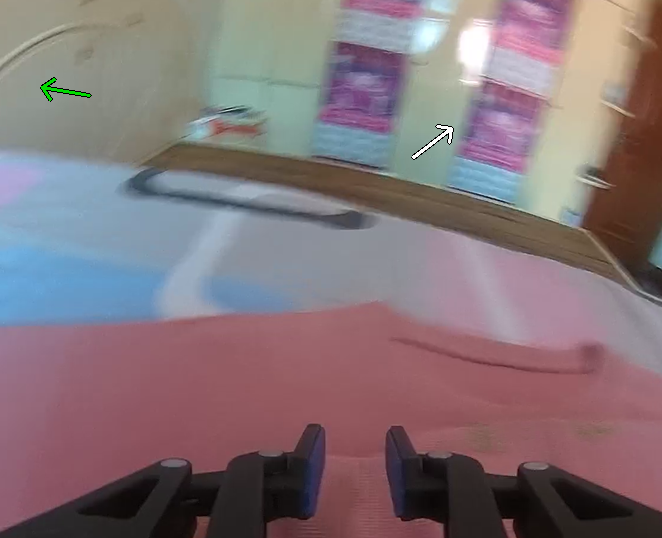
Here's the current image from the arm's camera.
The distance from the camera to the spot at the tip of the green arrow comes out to 2.9 feet.
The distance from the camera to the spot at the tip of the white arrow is 7.2 feet.
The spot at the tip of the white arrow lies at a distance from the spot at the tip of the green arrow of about 6.3 feet.
